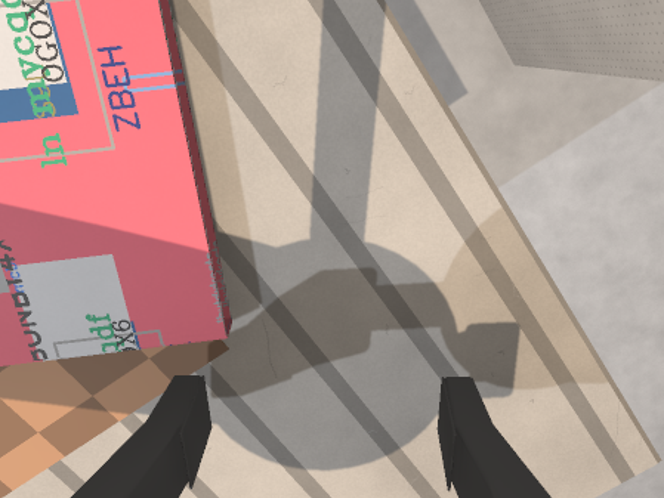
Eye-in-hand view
- For this image, determine the depth of the surface at <114, 401>.
- 171 mm.
- Estimate how far from the lens the surface at <258, 49> is.
- It's roughly 134 mm from the lens.
- What's the spatial distance between the surface at <258, 413> and the surface at <306, 250>?
- Around 58 mm.
- Which one is more in the foreground, the surface at <281, 189> or the surface at <258, 413>?
- Closer: the surface at <281, 189>
- So how far away from us is the surface at <306, 250> in this picture?
- I'd estimate 155 mm.
- Along the viewing direction, how far away is the surface at <337, 52>?
- The camera is 135 mm from the surface at <337, 52>.
- Would you say the surface at <366, 209> lies more than 70 mm from where the camera is?
- Yes
- In three-dimensional space, how far apart are the surface at <114, 401> and the surface at <258, 49>?
- I get 116 mm.
